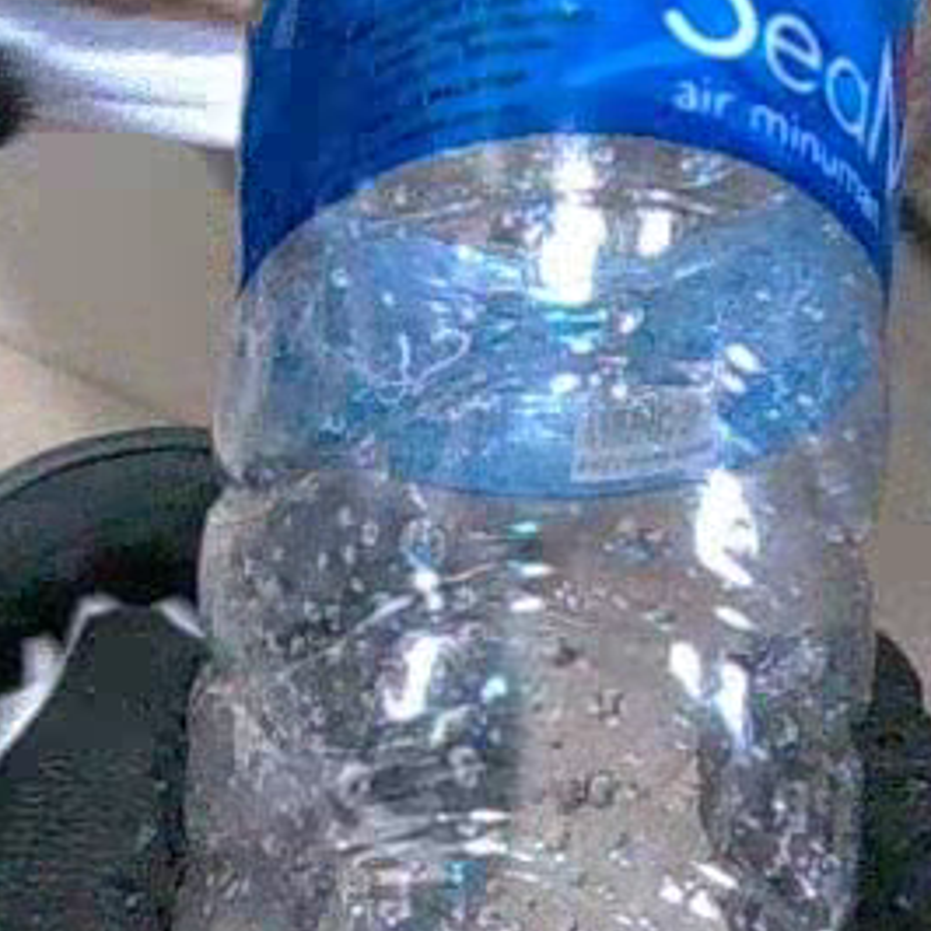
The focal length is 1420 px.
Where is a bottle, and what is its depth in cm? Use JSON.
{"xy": [530, 617], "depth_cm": 7.4}
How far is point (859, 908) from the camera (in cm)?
7.3
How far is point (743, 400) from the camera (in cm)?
8.1
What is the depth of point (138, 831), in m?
0.072
